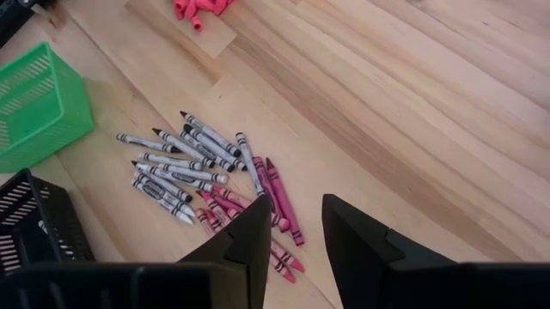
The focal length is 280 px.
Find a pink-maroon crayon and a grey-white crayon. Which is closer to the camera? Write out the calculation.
Pink-maroon crayon: at (281, 196), depth ≈ 27.4 cm
Grey-white crayon: at (159, 159), depth ≈ 31.4 cm
Compare the depths: 27.4 < 31.4
Closer to the camera: pink-maroon crayon
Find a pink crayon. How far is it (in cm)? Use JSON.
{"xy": [212, 205], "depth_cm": 28.0}
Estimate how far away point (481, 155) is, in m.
0.248
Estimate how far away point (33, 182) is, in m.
0.292
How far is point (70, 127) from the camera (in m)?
0.324
